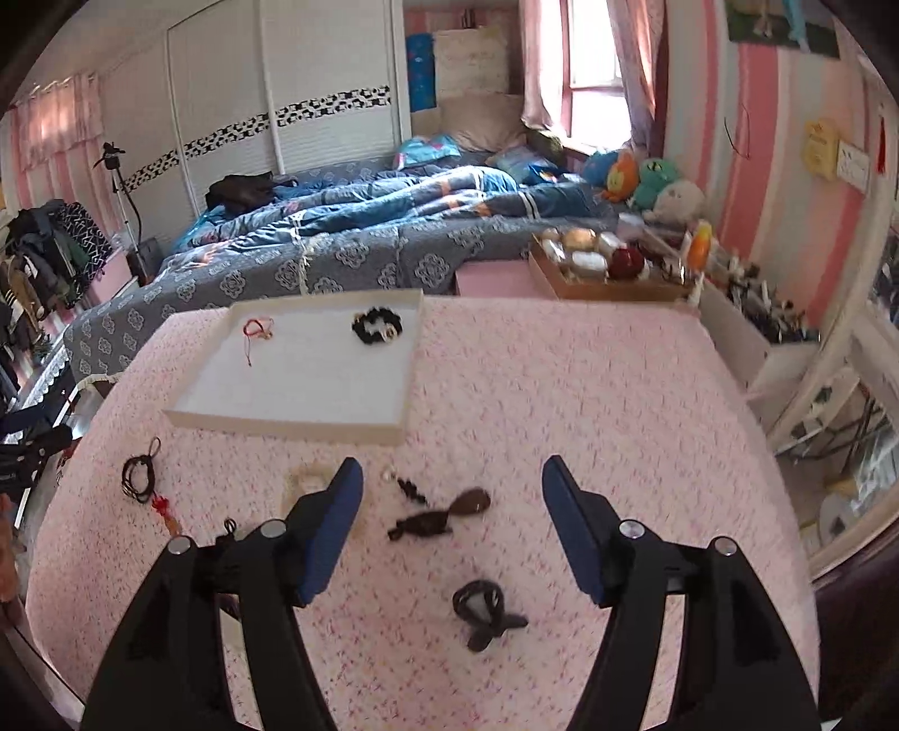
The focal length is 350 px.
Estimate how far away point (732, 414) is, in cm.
32.9
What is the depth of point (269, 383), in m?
0.40
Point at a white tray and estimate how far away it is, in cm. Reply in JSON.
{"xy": [313, 382], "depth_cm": 40.3}
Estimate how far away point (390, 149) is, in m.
2.20
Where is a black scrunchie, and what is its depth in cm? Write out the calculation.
Pixel: (391, 331)
Opposite edges: (352, 329), (401, 321)
Span in pixels = sqrt((401 - 352)^2 + (329 - 321)^2) = 50 px
Physical span ≈ 6.8 cm
Depth = focal length * physical span / span in pixels = 350 * 6.8 / 50 = 47.6 cm
